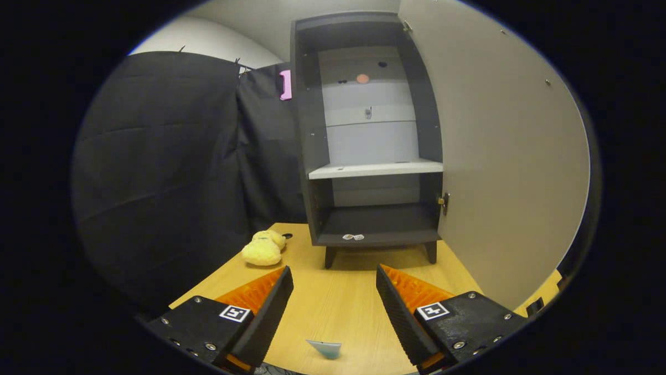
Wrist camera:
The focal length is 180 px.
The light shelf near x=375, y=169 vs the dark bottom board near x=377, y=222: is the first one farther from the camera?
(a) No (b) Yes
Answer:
a
